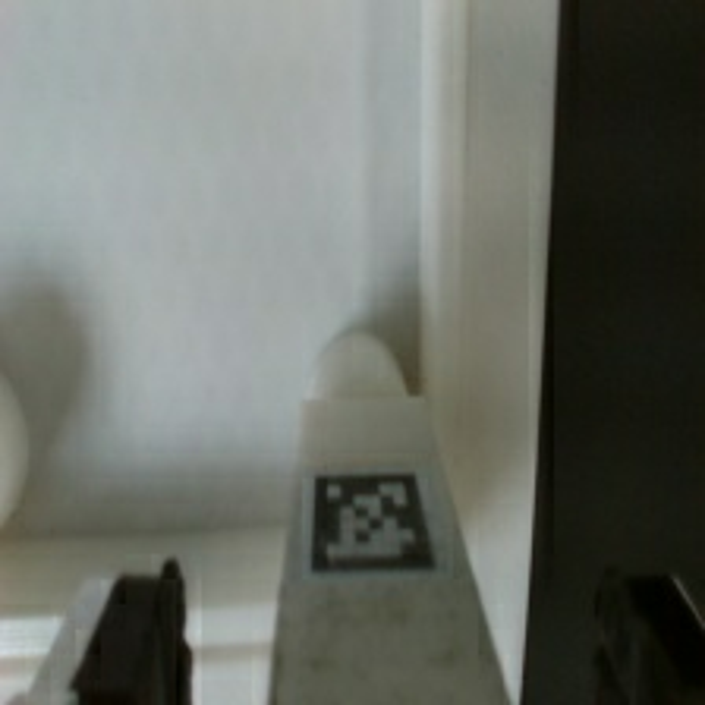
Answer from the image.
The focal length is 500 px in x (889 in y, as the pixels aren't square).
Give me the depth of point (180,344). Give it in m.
Point (180,344) appears at a camera distance of 0.145 m.
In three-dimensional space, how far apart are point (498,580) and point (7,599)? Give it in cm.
The estimated distance from point (7,599) to point (498,580) is 13.4 cm.
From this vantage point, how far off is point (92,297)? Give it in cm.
Looking through the camera, point (92,297) is about 14.2 cm away.
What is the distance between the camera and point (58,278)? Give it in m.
The camera sees point (58,278) at a depth of 0.140 m.
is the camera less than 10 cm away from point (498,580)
no
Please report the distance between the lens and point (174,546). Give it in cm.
Seen from the camera, point (174,546) lies at a depth of 15.2 cm.
